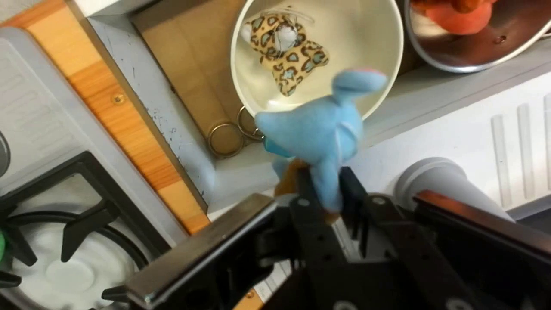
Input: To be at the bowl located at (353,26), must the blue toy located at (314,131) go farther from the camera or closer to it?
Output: Farther
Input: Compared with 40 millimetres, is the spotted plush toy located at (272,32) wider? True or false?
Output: True
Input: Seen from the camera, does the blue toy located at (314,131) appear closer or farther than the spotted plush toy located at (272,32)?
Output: Closer
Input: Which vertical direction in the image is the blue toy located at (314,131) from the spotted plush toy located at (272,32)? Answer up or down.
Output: Down
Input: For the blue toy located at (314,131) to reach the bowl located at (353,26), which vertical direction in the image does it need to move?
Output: Up
